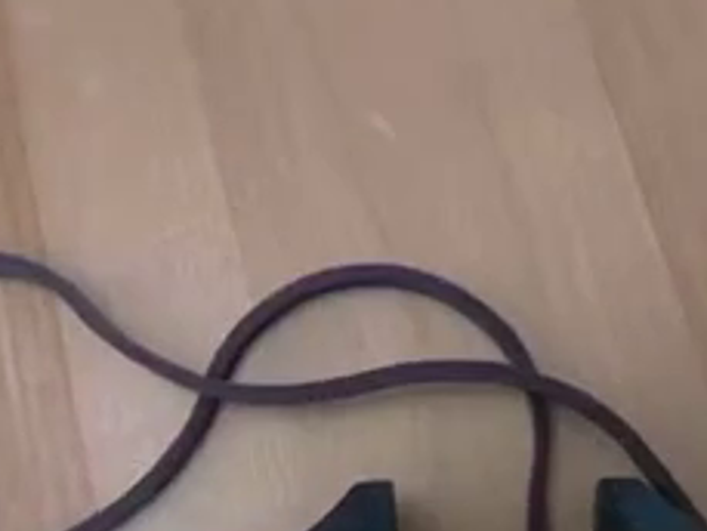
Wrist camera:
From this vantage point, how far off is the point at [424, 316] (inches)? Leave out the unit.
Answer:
4.0
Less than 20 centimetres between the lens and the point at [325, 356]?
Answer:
yes
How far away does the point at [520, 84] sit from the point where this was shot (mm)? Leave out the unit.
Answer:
109
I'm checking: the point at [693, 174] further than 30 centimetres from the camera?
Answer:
no
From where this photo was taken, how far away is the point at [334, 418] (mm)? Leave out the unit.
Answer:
100
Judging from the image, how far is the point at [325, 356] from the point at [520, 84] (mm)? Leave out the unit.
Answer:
36
